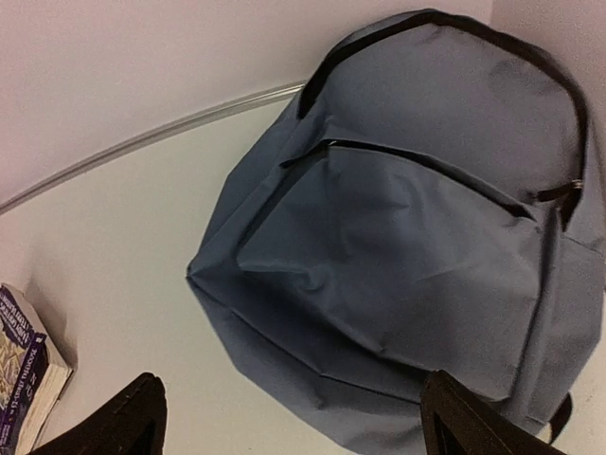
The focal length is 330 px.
Left or right of the gripper: the bag near [407, 231]?
Answer: right
The bag near [407, 231] — how far ahead of the fingertips along the approach axis? In cm, please. Just the number.
Answer: 15.5
